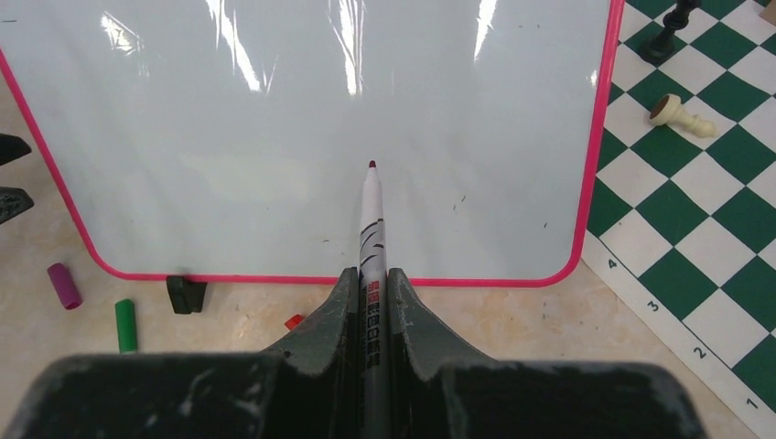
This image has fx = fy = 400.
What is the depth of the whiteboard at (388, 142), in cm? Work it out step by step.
True size ≈ 34.8 cm
Edges: (37, 142), (598, 142)
Apparent size = 598 − 37 = 561 px
Distance = focal length × true size / apparent size = 400 × 34.8 / 561 = 24.8 cm
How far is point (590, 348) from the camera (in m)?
0.264
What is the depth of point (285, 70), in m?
0.219
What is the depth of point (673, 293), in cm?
26.8
